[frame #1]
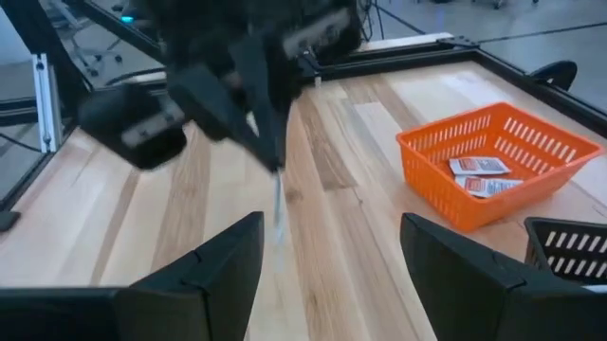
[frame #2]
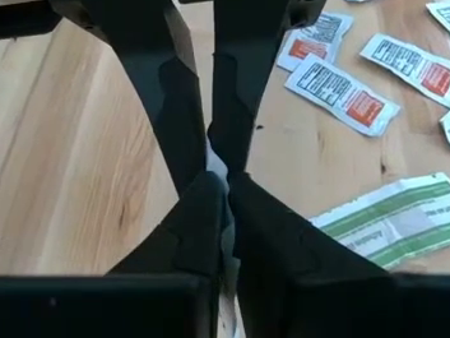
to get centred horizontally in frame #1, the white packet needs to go left.
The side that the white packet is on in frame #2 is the right.
